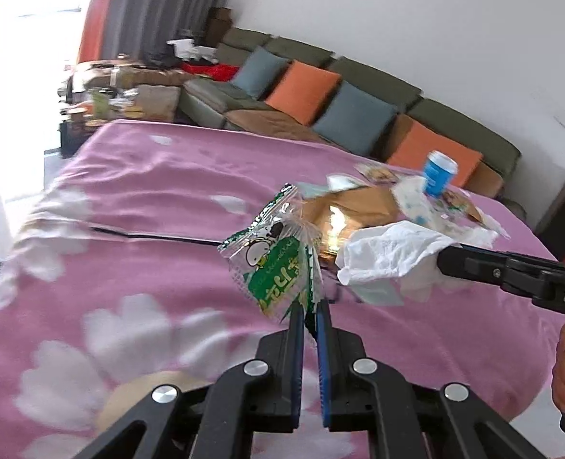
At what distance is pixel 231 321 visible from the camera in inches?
6.65

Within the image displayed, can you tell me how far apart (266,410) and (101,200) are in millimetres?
226

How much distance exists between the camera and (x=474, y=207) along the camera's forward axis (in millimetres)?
476

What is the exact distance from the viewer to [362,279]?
6.74 inches

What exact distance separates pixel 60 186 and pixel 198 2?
388.4cm

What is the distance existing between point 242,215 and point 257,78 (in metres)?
2.136

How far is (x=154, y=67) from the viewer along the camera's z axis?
2126mm

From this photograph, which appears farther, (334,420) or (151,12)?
(151,12)

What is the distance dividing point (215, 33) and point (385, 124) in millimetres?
2593

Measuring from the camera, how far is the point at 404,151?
1433 millimetres

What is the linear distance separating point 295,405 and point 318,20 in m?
2.769

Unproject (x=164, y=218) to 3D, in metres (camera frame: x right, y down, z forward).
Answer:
(-0.096, -0.009, 0.226)

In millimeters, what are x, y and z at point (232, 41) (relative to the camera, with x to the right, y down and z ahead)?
(-546, -1909, 2544)

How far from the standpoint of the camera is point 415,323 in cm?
21.1

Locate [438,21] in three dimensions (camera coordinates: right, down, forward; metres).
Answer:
(0.994, -1.391, 1.391)

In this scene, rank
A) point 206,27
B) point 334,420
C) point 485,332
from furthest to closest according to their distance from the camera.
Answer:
1. point 206,27
2. point 485,332
3. point 334,420

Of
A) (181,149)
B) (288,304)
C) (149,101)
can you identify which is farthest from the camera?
(149,101)

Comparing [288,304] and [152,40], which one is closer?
[288,304]

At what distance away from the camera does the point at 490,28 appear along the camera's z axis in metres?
1.157

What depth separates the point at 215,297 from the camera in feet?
0.590

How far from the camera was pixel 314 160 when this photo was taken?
1.373 feet

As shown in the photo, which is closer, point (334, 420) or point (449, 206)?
point (334, 420)

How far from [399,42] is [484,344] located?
2.114 meters
